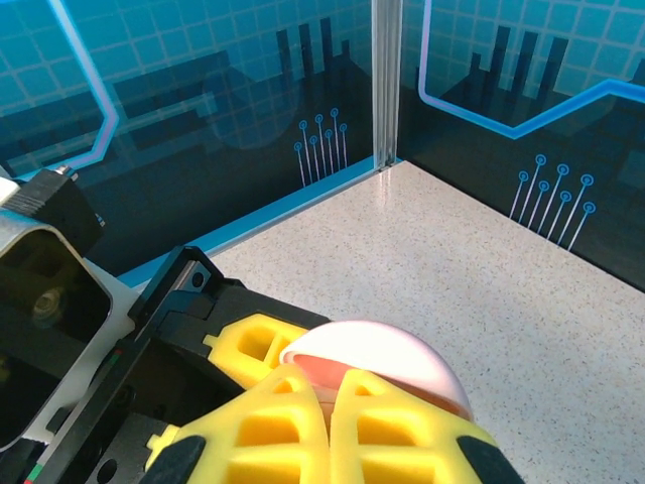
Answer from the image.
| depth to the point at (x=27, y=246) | 8 cm |
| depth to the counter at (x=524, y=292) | 58 cm |
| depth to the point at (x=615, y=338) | 52 cm |
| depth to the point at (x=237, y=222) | 78 cm |
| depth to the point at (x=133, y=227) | 67 cm |
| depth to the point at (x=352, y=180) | 85 cm |
